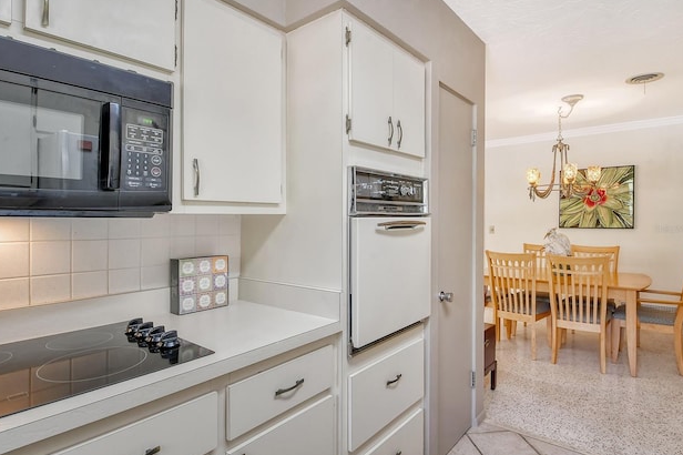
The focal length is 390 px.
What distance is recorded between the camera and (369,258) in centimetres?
151

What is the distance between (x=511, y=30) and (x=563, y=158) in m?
3.39

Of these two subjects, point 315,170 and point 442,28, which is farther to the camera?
point 442,28

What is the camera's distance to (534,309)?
3.60 metres

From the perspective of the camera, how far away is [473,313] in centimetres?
239

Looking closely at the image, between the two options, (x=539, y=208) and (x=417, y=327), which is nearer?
(x=417, y=327)

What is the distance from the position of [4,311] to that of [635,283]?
4.22 m

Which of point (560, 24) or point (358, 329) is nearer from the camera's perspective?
point (358, 329)

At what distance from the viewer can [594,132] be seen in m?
5.09

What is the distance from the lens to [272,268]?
5.63ft

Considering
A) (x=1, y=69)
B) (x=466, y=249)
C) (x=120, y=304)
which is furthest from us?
(x=466, y=249)

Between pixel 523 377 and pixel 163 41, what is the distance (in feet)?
11.1

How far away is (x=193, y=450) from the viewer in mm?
992

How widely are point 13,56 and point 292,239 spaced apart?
1021 mm

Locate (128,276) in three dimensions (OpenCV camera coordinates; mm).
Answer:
(-796, 184, 1459)

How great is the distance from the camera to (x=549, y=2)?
2151mm

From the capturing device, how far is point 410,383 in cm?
178

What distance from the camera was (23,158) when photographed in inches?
36.1

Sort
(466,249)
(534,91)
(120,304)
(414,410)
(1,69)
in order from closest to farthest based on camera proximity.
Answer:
1. (1,69)
2. (120,304)
3. (414,410)
4. (466,249)
5. (534,91)

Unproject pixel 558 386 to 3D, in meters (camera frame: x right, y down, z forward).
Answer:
(1.67, 1.23, 3.04)

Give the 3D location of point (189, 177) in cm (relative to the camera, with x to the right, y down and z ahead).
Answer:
(-51, -17, 131)

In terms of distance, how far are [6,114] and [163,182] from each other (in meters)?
0.39

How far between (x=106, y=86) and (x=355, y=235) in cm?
89
